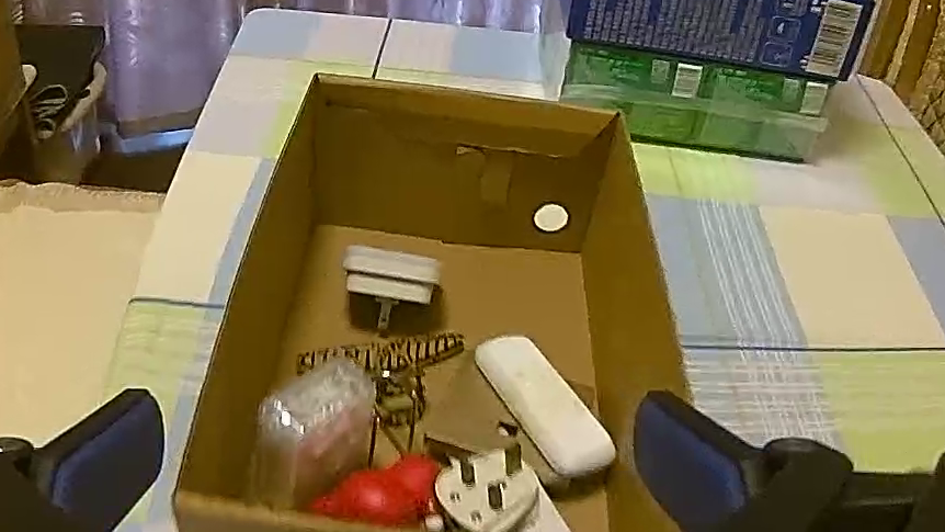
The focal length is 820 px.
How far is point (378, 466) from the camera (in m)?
0.451
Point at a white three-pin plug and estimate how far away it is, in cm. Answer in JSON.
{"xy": [484, 485], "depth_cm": 40.9}
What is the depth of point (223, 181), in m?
0.654
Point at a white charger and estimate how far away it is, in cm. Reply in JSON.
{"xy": [390, 276], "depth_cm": 51.0}
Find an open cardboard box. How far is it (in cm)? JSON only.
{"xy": [254, 267], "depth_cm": 41.9}
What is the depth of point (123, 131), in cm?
194.0
